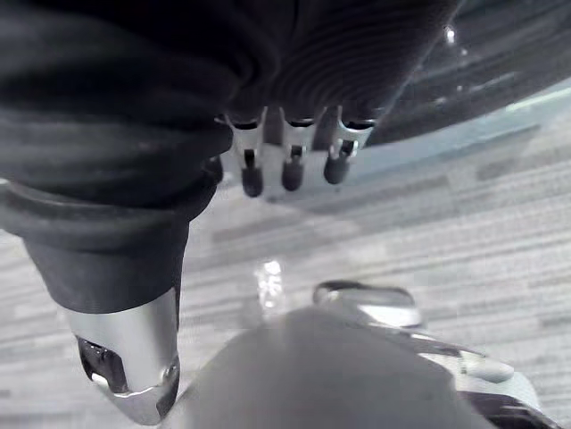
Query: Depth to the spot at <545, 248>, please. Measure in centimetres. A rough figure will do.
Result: I'd say 48 centimetres.
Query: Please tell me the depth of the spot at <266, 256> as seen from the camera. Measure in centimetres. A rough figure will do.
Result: Maybe 62 centimetres.
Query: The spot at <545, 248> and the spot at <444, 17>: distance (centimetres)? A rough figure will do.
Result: Somewhere around 61 centimetres.
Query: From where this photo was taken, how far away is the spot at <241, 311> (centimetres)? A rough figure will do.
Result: It's 63 centimetres away.
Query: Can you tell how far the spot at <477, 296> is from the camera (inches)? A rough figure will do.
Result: 20 inches, roughly.
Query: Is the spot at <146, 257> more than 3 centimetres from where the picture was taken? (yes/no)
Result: Yes.
